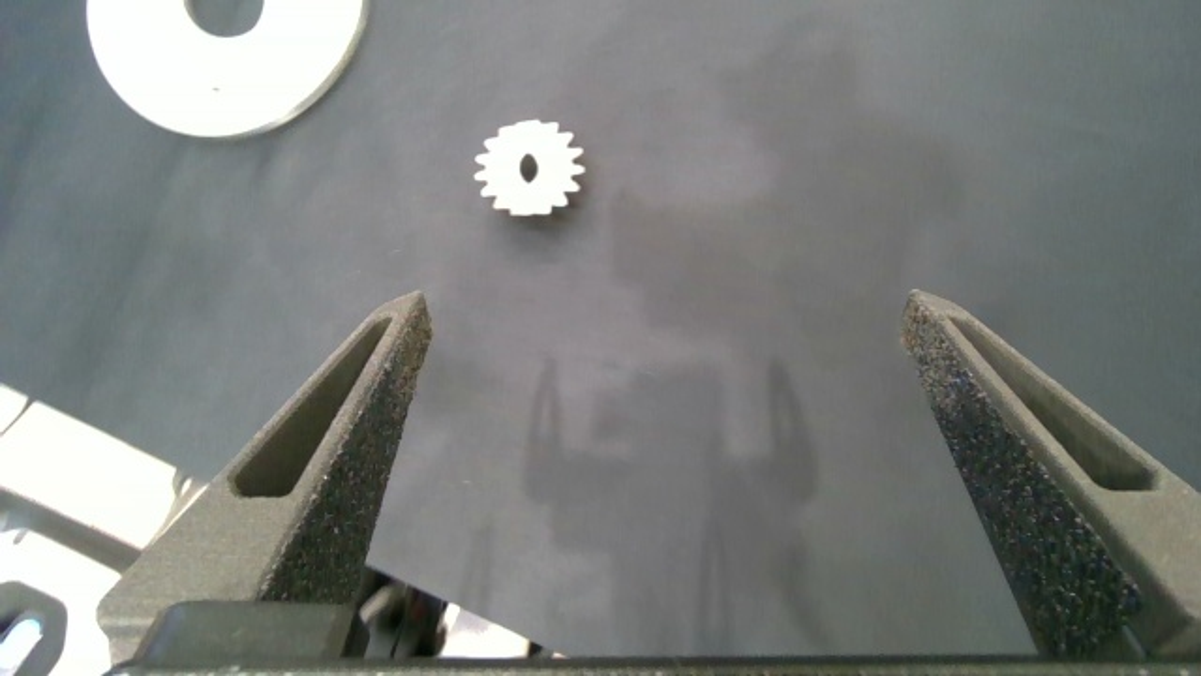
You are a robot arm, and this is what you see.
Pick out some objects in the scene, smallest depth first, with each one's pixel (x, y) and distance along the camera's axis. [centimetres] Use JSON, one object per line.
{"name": "white plastic gear", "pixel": [550, 147], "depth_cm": 26.4}
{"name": "white ring", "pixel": [181, 77], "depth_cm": 30.1}

